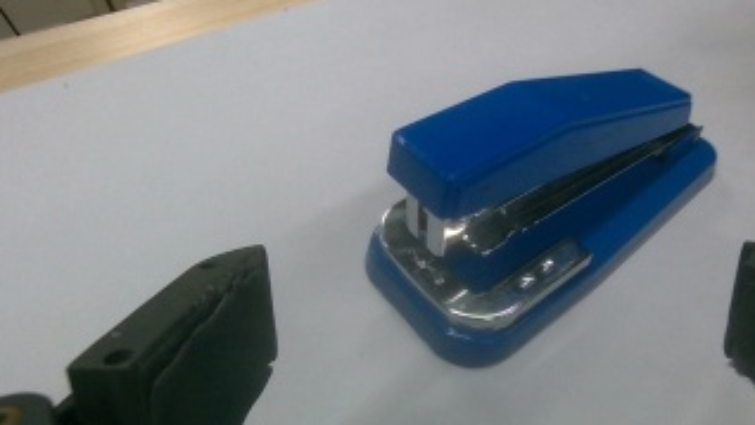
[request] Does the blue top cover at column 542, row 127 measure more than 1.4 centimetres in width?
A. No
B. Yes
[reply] B
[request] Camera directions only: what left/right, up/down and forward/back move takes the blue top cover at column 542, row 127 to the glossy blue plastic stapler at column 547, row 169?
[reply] right: 0.3 centimetres, then down: 1.0 centimetres, then forward: 0.8 centimetres
